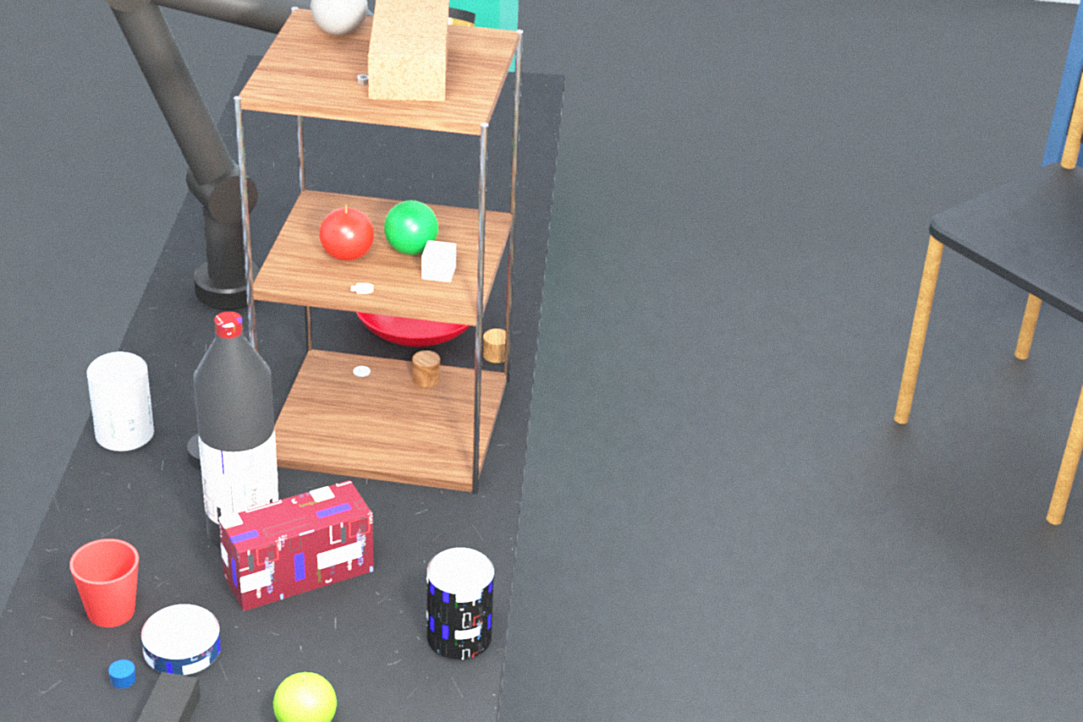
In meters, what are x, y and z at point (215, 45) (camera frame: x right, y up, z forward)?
(-0.883, 0.856, 4.796)

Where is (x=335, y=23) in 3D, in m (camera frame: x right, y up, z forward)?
(-0.240, 0.394, 2.067)

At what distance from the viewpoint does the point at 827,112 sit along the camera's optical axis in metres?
4.621

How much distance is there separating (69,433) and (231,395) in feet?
4.983

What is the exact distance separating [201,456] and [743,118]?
276.5 cm

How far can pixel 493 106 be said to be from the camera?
78.38 inches

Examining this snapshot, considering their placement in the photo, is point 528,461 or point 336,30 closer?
point 336,30

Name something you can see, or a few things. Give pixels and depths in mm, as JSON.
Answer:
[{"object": "ball", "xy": [410, 226], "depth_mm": 2145}]

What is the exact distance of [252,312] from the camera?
2.127 m

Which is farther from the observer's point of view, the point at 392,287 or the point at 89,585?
the point at 392,287

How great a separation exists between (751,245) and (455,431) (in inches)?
74.06

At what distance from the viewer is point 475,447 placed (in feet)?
7.198

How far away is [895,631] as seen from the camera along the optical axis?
3.054 meters

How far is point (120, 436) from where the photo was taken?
225.9 centimetres

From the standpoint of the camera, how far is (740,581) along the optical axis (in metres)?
3.141

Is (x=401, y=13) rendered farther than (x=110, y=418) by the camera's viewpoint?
No

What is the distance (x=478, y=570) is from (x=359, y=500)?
0.651 feet

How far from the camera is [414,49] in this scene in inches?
77.07
